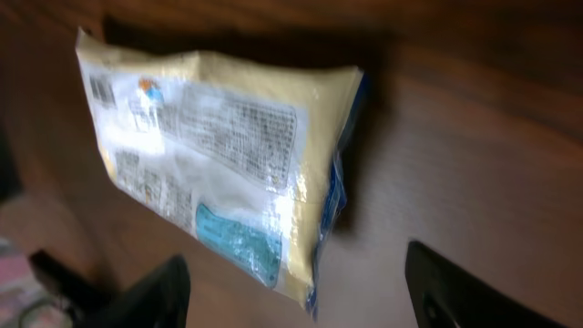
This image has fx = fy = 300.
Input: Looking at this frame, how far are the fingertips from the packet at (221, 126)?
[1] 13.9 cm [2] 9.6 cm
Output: 2
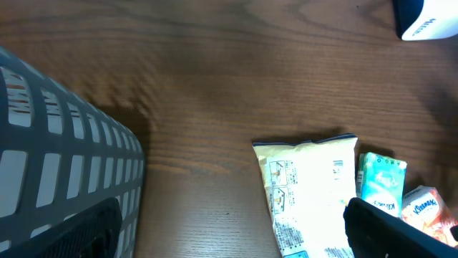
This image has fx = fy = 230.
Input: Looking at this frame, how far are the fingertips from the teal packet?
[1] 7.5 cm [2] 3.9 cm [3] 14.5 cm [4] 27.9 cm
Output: 4
